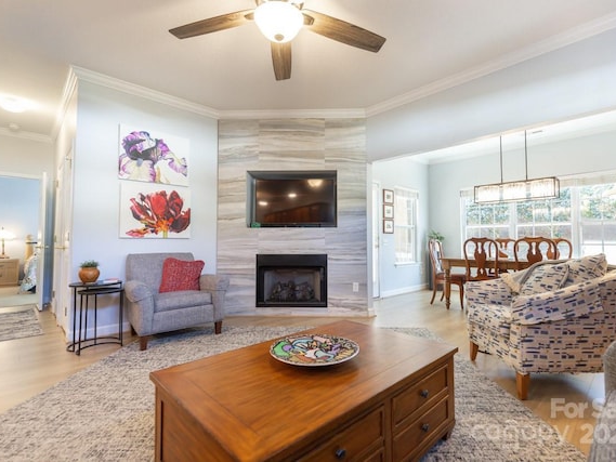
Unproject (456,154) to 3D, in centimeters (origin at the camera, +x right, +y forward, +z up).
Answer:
(290, 605, 150)

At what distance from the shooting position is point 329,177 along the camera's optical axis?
428cm

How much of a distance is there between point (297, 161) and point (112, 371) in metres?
3.02

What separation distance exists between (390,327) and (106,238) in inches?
127

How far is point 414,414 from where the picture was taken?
1.34 m

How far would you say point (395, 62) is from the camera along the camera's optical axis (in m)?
3.01

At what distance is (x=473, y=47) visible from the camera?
2.74m

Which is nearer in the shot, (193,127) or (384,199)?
(193,127)

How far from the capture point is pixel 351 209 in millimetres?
4189

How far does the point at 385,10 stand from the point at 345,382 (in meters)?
2.53

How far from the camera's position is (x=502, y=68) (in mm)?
2931

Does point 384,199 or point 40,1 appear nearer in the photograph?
point 40,1

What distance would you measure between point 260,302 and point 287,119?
248 centimetres

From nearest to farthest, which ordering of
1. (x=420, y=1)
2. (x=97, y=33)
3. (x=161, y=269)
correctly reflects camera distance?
(x=420, y=1) < (x=97, y=33) < (x=161, y=269)

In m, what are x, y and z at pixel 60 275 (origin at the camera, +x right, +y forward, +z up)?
(-2.91, 3.77, -0.52)

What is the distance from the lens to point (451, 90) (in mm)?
3336

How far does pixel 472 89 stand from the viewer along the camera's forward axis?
10.4 feet

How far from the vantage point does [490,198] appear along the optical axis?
455cm

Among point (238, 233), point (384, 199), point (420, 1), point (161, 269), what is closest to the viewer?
point (420, 1)

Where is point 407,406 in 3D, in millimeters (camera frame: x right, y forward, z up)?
(423, 1315, -741)

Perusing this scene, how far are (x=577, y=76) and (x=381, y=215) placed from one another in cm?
329

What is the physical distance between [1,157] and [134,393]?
4784mm
